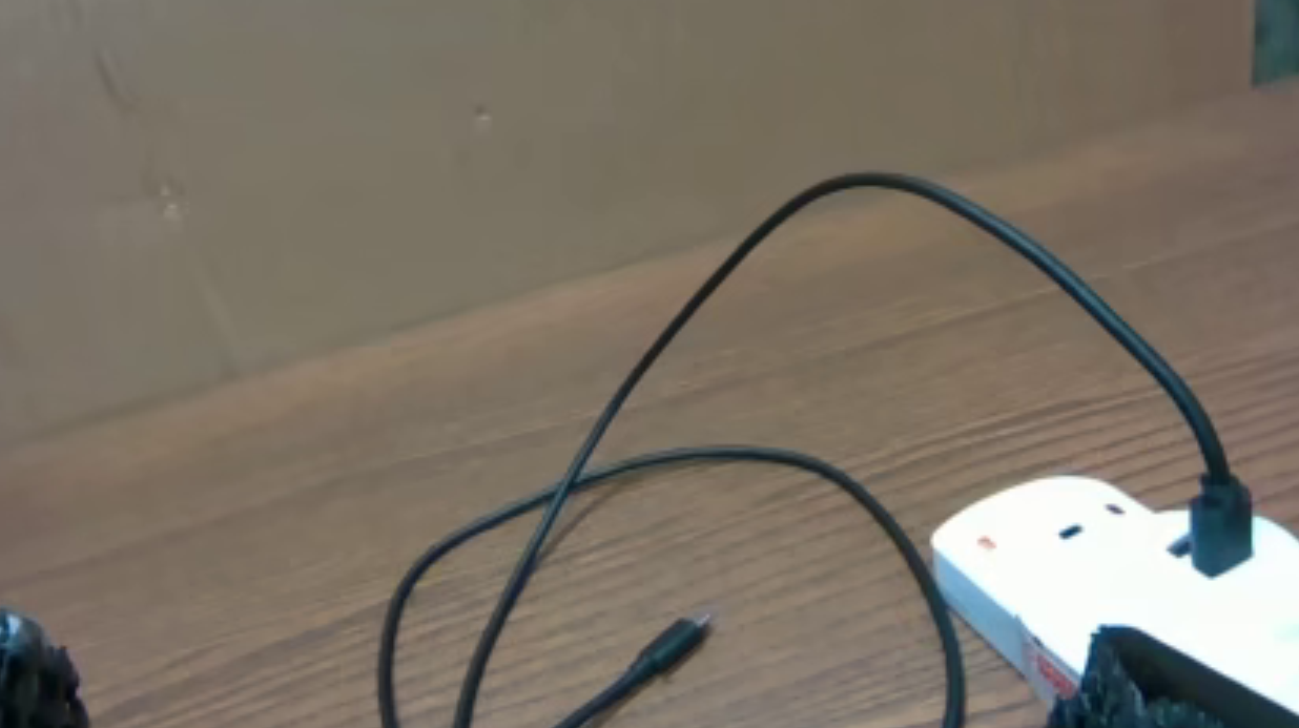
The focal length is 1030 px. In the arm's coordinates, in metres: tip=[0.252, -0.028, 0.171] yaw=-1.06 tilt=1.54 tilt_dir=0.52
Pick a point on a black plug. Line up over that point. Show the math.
Black plug: pixel (1218, 512)
Where the gripper would land: below the image
Offset right in the image ≈ 0.132 m
Offset up in the image ≈ 0.138 m
Image right, in the arm's axes = (cos(yaw), sin(yaw)) = (cos(-1.06), sin(-1.06)) = (0.489, -0.872)
Image up, in the arm's axes = (-sin(yaw), cos(yaw)) = (0.872, 0.489)
Move = offset right × image right + offset up × image up = 0.132 × (0.489, -0.872) + 0.138 × (0.872, 0.489) = (0.185, -0.048) m
New position = tip + move = (0.252, -0.028) + (0.185, -0.048) = (0.437, -0.076) m
Length of the move = √(0.185² + (-0.048)²) = 0.191 m
Lined up already (within 0.02 m)? 0.191 ≥ 0.02, so no
